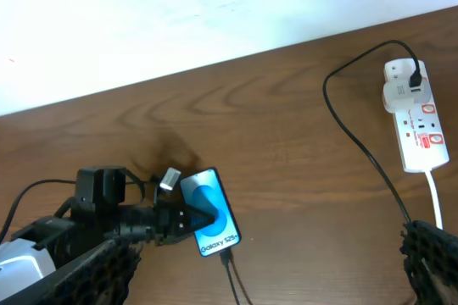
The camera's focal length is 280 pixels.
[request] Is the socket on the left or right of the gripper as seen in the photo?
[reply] right
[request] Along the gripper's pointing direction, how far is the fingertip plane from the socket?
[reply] 35.2 cm
